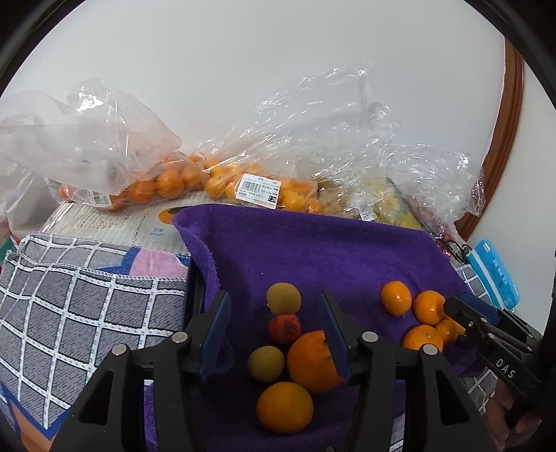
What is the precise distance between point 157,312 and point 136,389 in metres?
0.10

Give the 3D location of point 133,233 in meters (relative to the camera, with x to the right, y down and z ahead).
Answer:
(-0.156, -0.009, 0.199)

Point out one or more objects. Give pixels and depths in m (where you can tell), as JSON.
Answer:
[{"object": "purple towel", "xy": [313, 250], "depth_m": 0.236}, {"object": "red fruit", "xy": [284, 329], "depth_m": 0.140}, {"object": "grey checked cloth", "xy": [87, 306]}, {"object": "yellow-green fruit", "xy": [283, 299], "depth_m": 0.159}]

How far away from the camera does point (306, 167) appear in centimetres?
29.0

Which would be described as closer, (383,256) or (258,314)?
(258,314)

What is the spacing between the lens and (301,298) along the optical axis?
186 millimetres

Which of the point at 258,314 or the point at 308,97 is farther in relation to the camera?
the point at 308,97

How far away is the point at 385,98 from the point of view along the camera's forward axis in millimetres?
281

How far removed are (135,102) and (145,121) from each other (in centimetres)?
2.8

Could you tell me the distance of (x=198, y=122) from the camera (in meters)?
0.28

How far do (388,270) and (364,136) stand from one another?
0.21m

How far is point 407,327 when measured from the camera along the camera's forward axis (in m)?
0.18

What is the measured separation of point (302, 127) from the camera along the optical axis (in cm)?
26.4

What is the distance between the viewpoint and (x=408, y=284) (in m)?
0.23

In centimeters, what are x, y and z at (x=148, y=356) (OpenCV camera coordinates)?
(-5.0, 4.6, 6.6)

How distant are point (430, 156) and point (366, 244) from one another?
179 millimetres

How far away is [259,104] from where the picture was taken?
24.1 cm

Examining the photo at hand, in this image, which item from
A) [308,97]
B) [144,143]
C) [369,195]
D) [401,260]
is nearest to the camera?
[144,143]
